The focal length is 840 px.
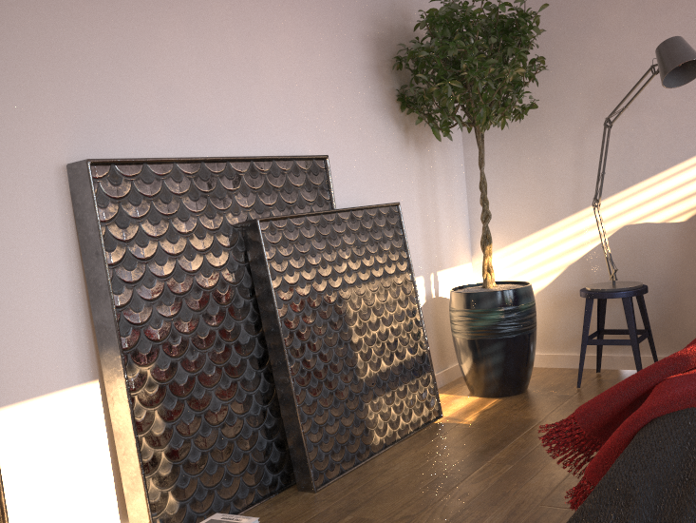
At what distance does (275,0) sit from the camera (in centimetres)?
347

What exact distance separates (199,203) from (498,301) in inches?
67.0

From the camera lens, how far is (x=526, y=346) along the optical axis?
13.5ft

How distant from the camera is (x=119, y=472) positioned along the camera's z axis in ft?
8.85

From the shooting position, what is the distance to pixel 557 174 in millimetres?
4558

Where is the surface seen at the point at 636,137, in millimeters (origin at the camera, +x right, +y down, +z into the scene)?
(1489, -639, 4303)

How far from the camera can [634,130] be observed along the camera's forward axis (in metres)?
4.30

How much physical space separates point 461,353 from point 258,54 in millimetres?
1764

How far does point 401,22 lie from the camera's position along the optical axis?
14.1ft

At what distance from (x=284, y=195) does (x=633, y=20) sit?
2.16 metres

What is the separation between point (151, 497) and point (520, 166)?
2.88m

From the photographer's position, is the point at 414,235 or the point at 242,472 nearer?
the point at 242,472

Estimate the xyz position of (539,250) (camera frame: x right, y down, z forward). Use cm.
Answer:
(107, -6, 466)

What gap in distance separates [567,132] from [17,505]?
329 centimetres

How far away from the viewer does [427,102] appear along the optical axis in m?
4.01

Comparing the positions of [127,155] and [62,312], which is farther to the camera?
[127,155]

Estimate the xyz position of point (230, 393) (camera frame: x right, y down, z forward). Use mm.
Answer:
(-412, 462, 2954)

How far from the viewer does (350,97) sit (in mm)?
3899

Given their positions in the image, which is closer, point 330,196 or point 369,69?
point 330,196

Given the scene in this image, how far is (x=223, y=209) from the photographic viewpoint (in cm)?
302

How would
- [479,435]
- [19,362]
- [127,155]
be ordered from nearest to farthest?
[19,362] < [127,155] < [479,435]

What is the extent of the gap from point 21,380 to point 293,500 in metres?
1.07

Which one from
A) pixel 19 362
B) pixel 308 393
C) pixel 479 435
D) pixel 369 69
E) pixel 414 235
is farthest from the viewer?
pixel 414 235
